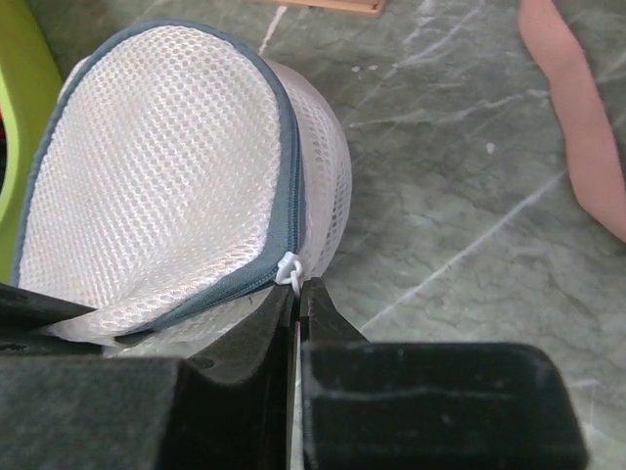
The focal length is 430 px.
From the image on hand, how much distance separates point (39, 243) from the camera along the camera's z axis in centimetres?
18.9

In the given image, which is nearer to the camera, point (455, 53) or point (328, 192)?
point (328, 192)

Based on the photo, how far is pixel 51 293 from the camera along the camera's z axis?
17.6cm

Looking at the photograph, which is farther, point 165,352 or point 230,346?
point 165,352

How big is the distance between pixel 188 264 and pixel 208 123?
6.3 cm

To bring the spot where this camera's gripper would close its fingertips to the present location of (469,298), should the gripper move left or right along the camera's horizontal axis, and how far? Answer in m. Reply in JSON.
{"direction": "right", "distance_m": 0.085}

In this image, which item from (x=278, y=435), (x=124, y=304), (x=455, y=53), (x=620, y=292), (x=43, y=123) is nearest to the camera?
(x=278, y=435)

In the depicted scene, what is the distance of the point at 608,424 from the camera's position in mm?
190

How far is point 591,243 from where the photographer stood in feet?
0.660

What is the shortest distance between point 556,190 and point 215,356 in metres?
0.196

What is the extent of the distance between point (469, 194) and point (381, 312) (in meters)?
0.079

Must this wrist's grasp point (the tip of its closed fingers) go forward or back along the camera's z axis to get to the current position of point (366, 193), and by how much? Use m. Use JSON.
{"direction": "forward", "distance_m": 0.096}

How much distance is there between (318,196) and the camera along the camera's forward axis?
0.149 metres

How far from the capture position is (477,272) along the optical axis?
218mm

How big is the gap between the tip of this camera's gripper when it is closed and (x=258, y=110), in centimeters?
7.2

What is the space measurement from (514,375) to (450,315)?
0.652 ft

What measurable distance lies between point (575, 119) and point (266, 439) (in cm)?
21.5

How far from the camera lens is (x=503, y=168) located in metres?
0.220

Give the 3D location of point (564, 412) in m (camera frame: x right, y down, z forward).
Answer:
(0.019, 0.013, 0.031)

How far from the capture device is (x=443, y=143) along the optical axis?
23.2cm

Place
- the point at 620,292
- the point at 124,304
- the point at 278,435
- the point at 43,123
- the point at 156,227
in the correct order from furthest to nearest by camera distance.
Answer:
the point at 43,123
the point at 620,292
the point at 156,227
the point at 124,304
the point at 278,435

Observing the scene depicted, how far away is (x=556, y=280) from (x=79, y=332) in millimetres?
207

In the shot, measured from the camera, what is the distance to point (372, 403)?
0.031 metres

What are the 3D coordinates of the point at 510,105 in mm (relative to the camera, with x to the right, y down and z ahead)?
(105, -69, 222)

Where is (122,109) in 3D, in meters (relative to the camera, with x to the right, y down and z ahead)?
(-0.087, -0.058, 0.194)

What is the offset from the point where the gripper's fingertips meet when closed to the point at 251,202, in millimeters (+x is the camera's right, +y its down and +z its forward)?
(-18, -30, 2)
